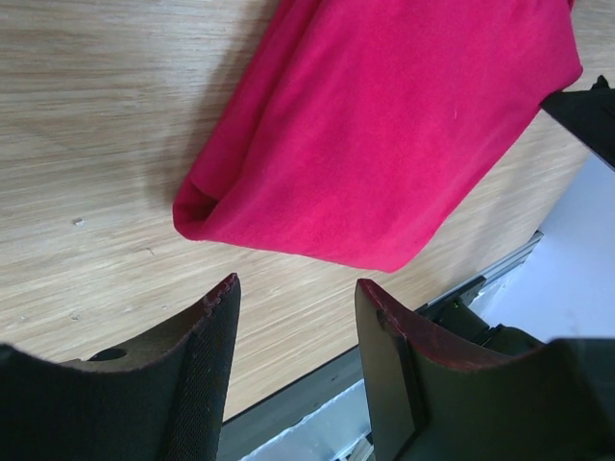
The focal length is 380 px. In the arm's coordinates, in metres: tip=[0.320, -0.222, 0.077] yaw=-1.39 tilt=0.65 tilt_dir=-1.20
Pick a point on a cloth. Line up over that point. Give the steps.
Cloth: pixel (372, 109)
Spot straight below the gripper: (249, 225)
Offset right in the picture ≈ 0.072 m
Offset up in the picture ≈ 0.035 m
Picture right, in the arm's axes = (cos(yaw), sin(yaw)) = (cos(-1.39), sin(-1.39)) = (0.180, -0.984)
Picture up, in the arm's axes = (-sin(yaw), cos(yaw)) = (0.984, 0.180)
Move = offset right · picture right + offset up · picture up = 0.072 · (0.180, -0.984) + 0.035 · (0.984, 0.180) = (0.047, -0.065) m
Target = tip + move = (0.320, -0.222) + (0.047, -0.065) = (0.367, -0.287) m
Distance to move = √(0.047² + (-0.065)²) = 0.080 m
Lined up to begin with (within 0.02 m)? 0.080 ≥ 0.02, so no
